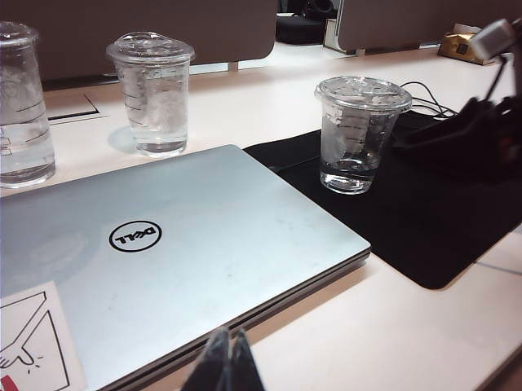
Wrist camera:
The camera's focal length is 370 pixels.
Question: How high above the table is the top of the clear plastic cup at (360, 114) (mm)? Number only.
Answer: 113

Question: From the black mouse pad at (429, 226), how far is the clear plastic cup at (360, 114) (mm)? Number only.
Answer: 134

